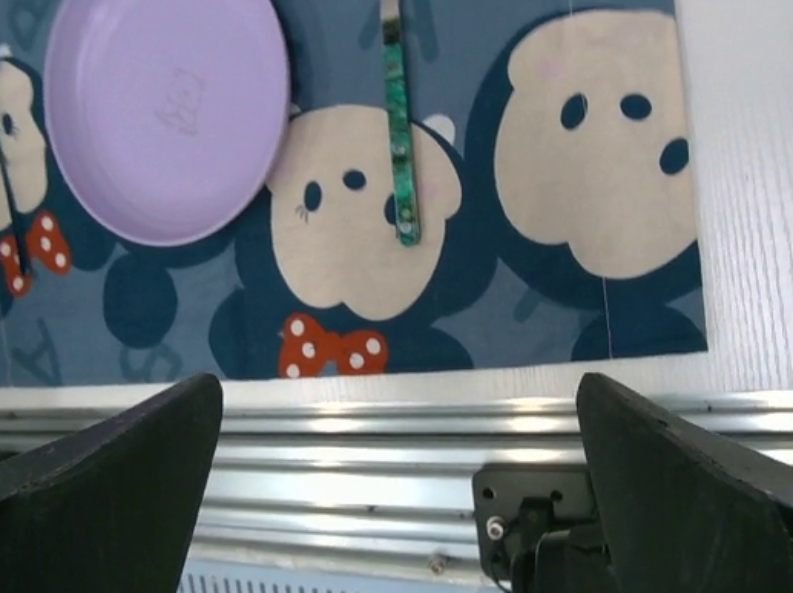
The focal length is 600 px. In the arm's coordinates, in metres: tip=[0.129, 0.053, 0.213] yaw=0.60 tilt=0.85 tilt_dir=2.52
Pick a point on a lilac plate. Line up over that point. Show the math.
Lilac plate: at (169, 81)
Going straight down, the gripper lands at: (532, 305)
Error right in the image ~ -0.250 m
Error up in the image ~ 0.142 m
Image right, in the arm's axes = (cos(yaw), sin(yaw)) = (cos(0.60), sin(0.60)) = (0.825, 0.565)
Image up, in the arm's axes = (-sin(yaw), cos(yaw)) = (-0.565, 0.825)
Move = error right * image right + error up * image up = -0.250 * (0.825, 0.565) + 0.142 * (-0.565, 0.825) = (-0.286, -0.024) m
Goal = tip + move = (0.129, 0.053) + (-0.286, -0.024) = (-0.157, 0.029) m
Distance to move = sqrt((-0.286)**2 + (-0.024)**2) = 0.287 m
Lined up before the move (within 0.02 m)? 0.287 >= 0.02, so no
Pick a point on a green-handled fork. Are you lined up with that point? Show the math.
Green-handled fork: at (402, 124)
Going straight down, the gripper lands at: (532, 305)
Error right in the image ~ -0.076 m
Error up in the image ~ 0.102 m
Image right, in the arm's axes = (cos(yaw), sin(yaw)) = (cos(0.60), sin(0.60)) = (0.825, 0.565)
Image up, in the arm's axes = (-sin(yaw), cos(yaw)) = (-0.565, 0.825)
Move = error right * image right + error up * image up = -0.076 * (0.825, 0.565) + 0.102 * (-0.565, 0.825) = (-0.120, 0.041) m
Goal = tip + move = (0.129, 0.053) + (-0.120, 0.041) = (0.009, 0.094) m
Distance to move = sqrt((-0.120)**2 + 0.041**2) = 0.127 m
Lined up (within 0.02 m)? 0.127 >= 0.02, so no
